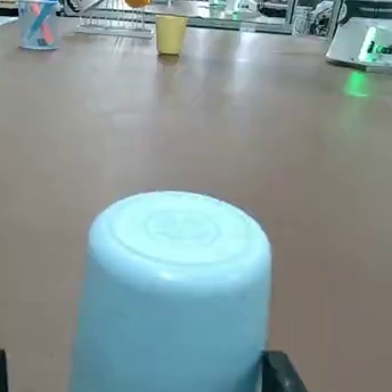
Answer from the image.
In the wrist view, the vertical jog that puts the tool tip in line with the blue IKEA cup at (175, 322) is 28 mm up.
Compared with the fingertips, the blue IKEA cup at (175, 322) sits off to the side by 13 mm right.
